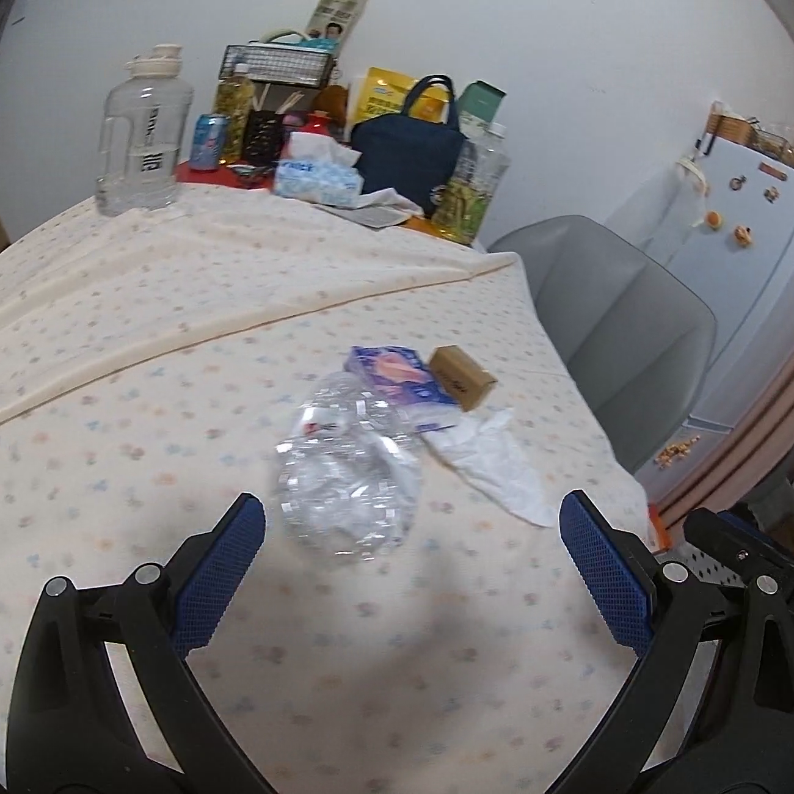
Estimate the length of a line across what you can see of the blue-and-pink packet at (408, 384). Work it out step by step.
Actual size ~ 8.0 cm
Edges: (364, 346), (455, 424)
Apparent size = sqrt((455 - 364)**2 + (424 - 346)**2) = 120 px
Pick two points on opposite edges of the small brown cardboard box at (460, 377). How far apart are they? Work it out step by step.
Actual size ~ 5.0 cm
Edges: (432, 354), (485, 398)
Apparent size = sqrt((485 - 432)**2 + (398 - 354)**2) = 69 px
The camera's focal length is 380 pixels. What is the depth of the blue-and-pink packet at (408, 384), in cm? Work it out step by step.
Depth = focal length * actual size / apparent size = 380 * 8.0 / 120 = 25.3 cm
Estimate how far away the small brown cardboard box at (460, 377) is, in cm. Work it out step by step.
Depth = focal length * actual size / apparent size = 380 * 5.0 / 69 = 27.5 cm
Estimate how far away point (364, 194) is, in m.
0.618
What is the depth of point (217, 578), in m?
0.076
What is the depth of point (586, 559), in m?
0.089
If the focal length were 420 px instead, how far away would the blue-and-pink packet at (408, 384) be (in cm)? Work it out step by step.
Depth = focal length * actual size / apparent size = 420 * 8.0 / 120 = 28.0 cm
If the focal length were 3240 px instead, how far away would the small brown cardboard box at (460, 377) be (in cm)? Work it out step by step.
Depth = focal length * actual size / apparent size = 3240 * 5.0 / 69 = 234.8 cm
